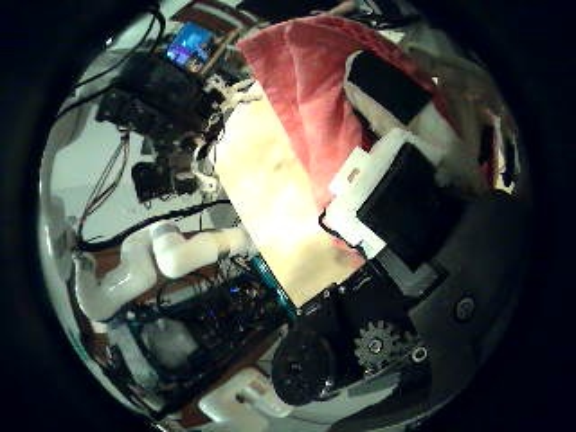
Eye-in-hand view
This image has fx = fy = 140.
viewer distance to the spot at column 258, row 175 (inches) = 15.9
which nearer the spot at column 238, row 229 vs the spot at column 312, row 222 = spot at column 312, row 222
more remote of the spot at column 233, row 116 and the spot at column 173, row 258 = spot at column 233, row 116
